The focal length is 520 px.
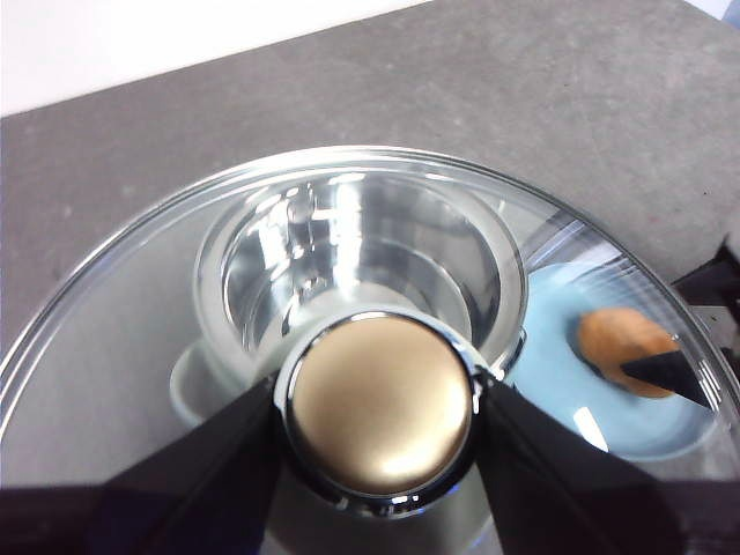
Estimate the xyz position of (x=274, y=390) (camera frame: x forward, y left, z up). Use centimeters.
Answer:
(11.5, 2.3, -2.5)

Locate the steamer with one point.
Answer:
(357, 265)

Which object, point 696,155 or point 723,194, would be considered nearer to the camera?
point 723,194

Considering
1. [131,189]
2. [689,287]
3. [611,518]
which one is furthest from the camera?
[131,189]

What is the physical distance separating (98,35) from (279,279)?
0.63m

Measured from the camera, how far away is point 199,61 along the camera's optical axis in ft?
2.47

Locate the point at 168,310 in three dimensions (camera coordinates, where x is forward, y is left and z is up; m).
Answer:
(0.497, 0.198, -0.030)

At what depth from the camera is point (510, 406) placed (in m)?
0.10

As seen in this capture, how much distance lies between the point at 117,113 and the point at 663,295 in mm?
700

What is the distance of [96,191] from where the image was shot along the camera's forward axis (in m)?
0.60

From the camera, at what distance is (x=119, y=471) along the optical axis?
411 mm

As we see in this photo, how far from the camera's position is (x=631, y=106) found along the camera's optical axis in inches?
28.39

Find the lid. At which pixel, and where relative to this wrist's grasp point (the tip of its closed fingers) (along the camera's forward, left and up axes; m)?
(115,346), offset (0.341, 0.236, -0.034)

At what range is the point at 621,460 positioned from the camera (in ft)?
0.28

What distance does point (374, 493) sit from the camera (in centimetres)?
9.8

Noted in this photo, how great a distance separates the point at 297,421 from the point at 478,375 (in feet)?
0.14

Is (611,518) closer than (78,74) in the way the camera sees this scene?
Yes

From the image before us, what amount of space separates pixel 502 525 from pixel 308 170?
13.0 centimetres

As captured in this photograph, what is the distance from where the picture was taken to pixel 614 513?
0.07m
